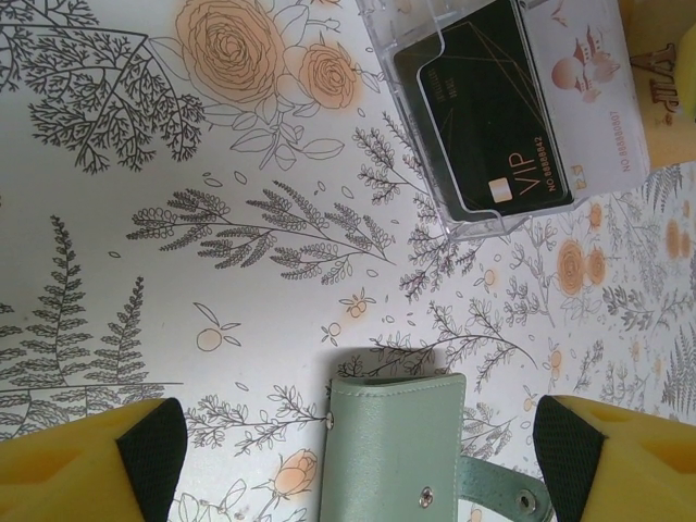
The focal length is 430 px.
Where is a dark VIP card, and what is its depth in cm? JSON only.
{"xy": [484, 103], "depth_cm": 17.3}
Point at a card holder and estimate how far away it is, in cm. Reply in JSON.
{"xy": [397, 446], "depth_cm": 17.3}
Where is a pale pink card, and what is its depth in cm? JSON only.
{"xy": [593, 98], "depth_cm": 16.1}
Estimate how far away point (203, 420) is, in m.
0.144
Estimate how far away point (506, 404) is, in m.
0.250
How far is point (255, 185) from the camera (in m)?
0.156
